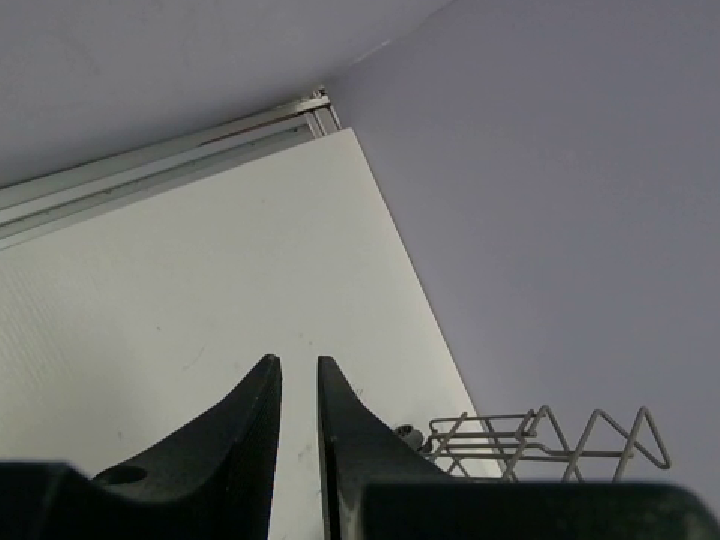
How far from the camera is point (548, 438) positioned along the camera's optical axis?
67.2cm

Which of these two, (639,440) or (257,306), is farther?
(639,440)

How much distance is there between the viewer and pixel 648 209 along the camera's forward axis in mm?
531

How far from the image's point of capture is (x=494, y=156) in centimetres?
59.5

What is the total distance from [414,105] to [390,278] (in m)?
0.186

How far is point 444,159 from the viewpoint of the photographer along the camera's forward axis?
627 mm

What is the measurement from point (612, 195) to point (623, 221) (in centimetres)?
2.5

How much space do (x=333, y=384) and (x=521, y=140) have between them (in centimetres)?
50.4

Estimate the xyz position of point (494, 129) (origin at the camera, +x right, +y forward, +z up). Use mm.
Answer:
(129, 586, 136)

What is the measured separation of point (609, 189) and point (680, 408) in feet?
0.736

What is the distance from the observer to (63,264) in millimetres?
406

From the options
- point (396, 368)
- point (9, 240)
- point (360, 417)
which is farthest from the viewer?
point (396, 368)

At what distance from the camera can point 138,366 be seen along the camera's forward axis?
0.427 metres

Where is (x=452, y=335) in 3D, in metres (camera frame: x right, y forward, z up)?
(0.108, 0.701, -0.078)

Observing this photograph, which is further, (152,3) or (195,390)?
(195,390)

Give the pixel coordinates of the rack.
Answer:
[548,440]

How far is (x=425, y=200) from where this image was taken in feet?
2.156

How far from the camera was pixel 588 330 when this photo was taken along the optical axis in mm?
600
